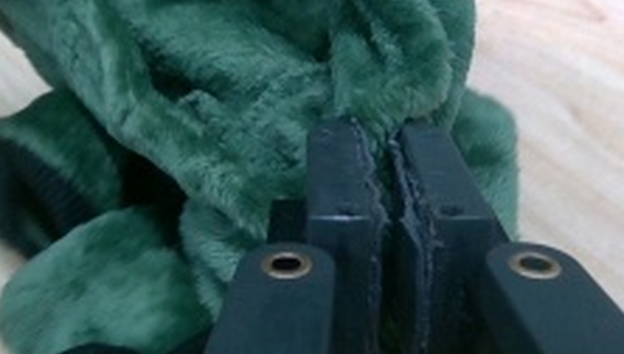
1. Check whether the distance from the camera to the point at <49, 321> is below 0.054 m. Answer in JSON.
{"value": false}
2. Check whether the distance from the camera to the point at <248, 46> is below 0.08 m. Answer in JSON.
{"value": false}
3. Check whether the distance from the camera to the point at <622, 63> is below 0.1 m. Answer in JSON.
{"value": false}
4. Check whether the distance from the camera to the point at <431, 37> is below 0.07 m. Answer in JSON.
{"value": false}
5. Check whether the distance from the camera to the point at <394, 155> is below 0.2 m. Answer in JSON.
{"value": true}
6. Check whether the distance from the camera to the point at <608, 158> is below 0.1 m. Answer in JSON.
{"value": false}
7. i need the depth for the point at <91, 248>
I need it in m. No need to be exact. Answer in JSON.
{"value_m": 0.14}
